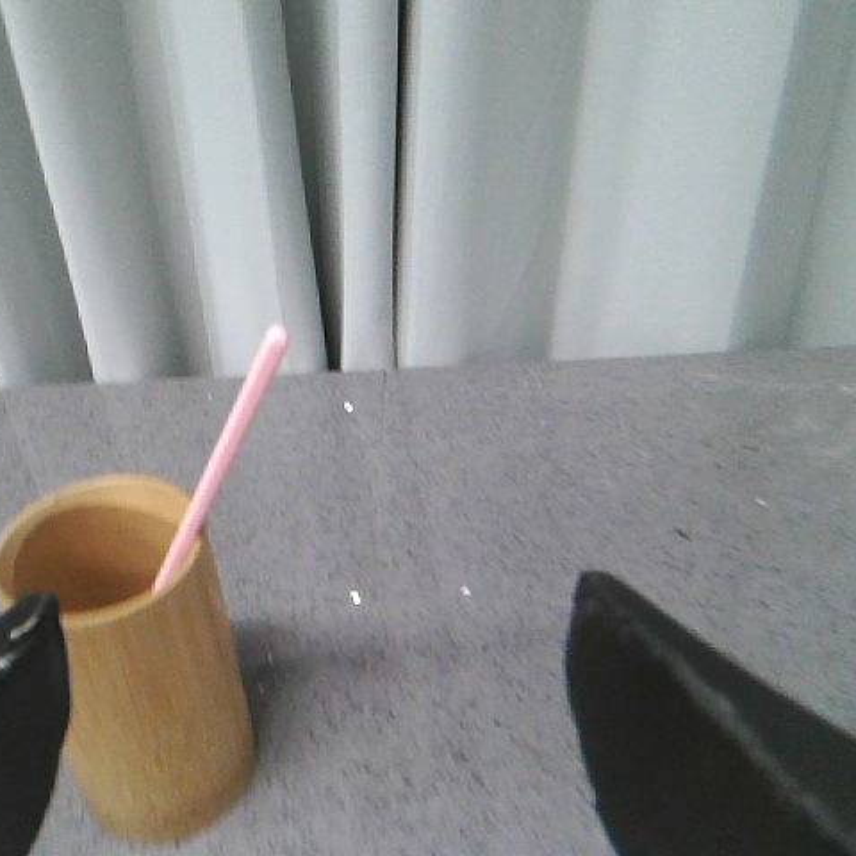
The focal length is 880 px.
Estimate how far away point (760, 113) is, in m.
0.542
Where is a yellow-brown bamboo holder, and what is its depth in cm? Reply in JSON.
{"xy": [159, 739], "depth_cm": 33.0}
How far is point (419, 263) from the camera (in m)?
0.616
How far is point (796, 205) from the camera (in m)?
0.597
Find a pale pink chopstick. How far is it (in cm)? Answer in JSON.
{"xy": [273, 346], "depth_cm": 27.3}
